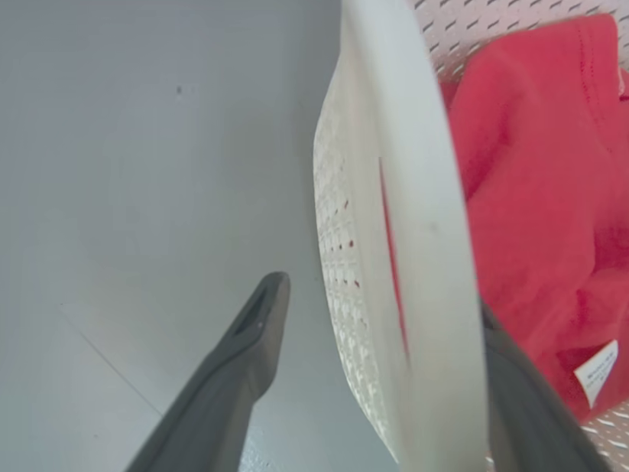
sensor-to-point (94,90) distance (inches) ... 6.7
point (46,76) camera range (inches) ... 6.5
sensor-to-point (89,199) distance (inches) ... 6.8
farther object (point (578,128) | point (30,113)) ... point (30,113)
